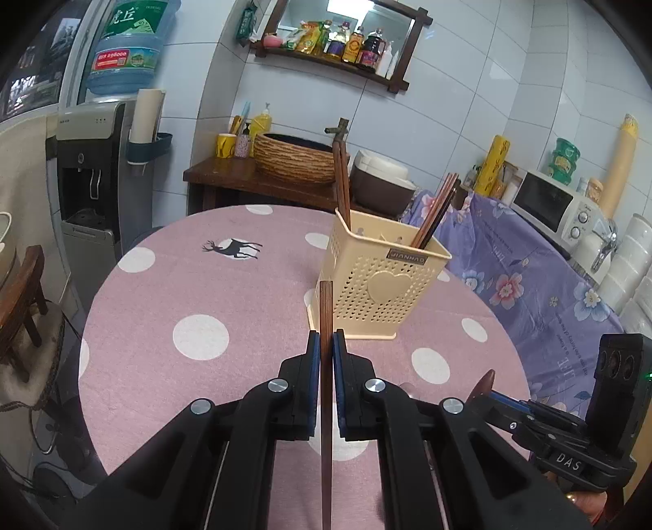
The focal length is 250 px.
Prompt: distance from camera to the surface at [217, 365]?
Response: about 242 millimeters

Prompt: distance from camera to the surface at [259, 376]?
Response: about 250 millimeters

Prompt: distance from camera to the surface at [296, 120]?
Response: about 1035 millimeters

